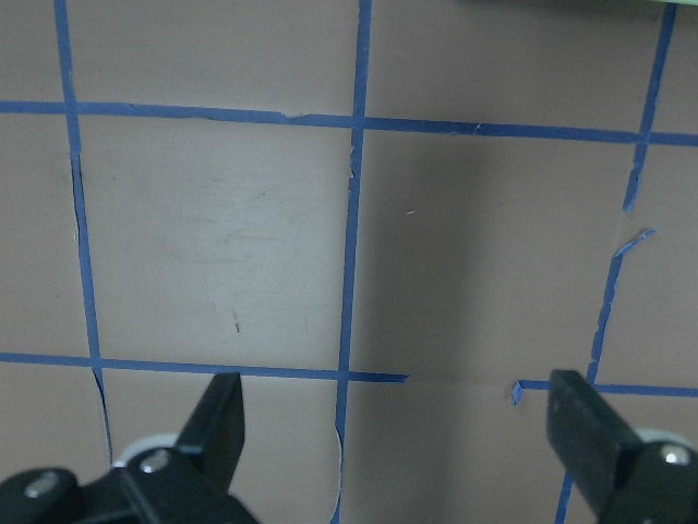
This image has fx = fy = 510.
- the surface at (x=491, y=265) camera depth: 459 millimeters
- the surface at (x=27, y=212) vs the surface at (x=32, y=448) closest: the surface at (x=27, y=212)
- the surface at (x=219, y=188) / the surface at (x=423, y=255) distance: 188 millimeters
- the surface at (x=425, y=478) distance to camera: 527 millimeters
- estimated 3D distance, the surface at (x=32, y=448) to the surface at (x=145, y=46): 415 millimeters
